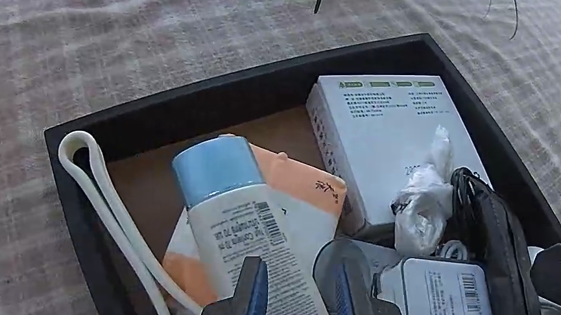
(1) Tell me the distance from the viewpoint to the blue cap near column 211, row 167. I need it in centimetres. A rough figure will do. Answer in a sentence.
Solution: From the lens, the blue cap near column 211, row 167 is about 18cm away.
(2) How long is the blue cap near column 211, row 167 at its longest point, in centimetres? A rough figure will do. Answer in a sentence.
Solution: In real life, the blue cap near column 211, row 167 is about 4cm long.
